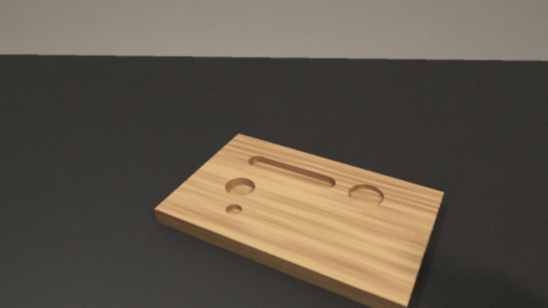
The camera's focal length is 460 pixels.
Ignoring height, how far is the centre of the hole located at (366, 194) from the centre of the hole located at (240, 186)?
98 millimetres

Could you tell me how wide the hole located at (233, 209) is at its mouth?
12 millimetres

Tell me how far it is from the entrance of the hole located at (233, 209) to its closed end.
5 millimetres

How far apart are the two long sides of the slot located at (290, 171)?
17 millimetres

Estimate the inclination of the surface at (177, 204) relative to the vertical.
90°

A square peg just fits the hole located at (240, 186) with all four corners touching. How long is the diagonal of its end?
24 millimetres

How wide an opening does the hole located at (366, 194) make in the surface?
28 millimetres

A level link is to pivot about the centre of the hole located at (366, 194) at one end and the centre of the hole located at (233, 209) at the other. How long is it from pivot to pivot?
103 millimetres

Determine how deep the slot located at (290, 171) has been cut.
6 millimetres

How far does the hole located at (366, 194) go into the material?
4 millimetres

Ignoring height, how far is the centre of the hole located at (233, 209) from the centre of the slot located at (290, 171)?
66 millimetres

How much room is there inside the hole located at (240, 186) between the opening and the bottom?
7 millimetres

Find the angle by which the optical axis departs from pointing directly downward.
56°

